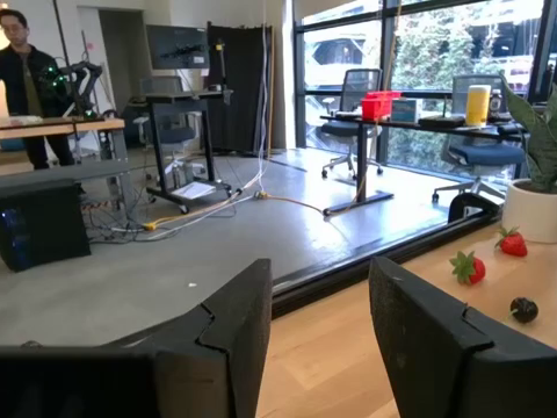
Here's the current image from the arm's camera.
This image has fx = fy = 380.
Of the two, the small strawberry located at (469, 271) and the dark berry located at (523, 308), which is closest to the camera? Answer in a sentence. It looks like the dark berry is nearer.
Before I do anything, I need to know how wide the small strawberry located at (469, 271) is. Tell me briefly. Probably around 4.0 cm.
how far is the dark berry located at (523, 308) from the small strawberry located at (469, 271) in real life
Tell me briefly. About 7.5 cm.
